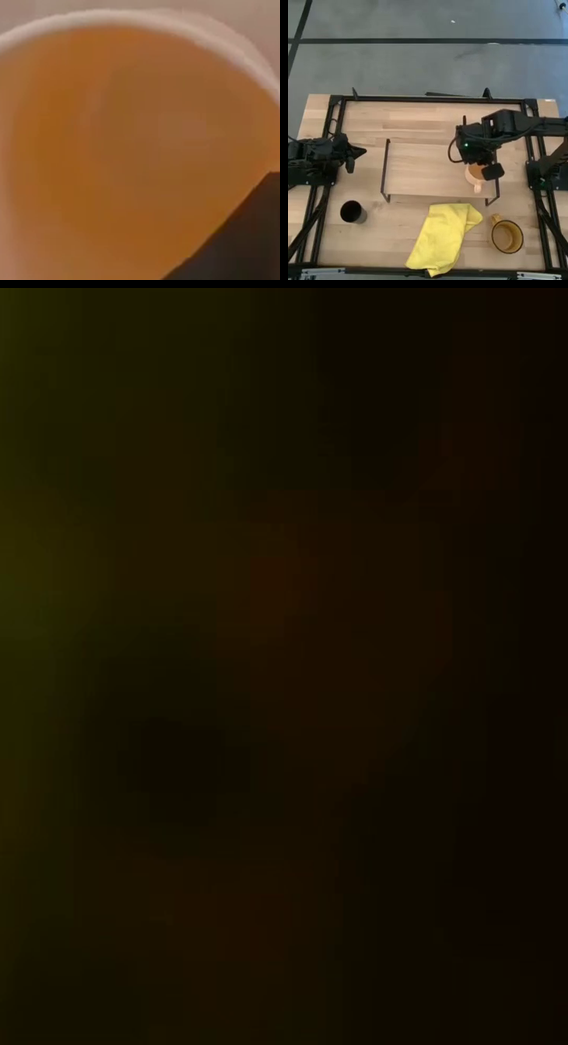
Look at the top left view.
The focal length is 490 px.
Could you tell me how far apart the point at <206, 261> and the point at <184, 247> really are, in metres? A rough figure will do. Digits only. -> 0.09
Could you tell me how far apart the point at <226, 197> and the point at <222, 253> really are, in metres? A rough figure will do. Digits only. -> 0.09
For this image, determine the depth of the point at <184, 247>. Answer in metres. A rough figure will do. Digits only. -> 0.15
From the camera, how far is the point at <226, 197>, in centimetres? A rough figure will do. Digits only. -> 16
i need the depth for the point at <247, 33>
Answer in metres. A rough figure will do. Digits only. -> 0.31
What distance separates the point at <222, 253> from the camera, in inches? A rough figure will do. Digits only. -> 3
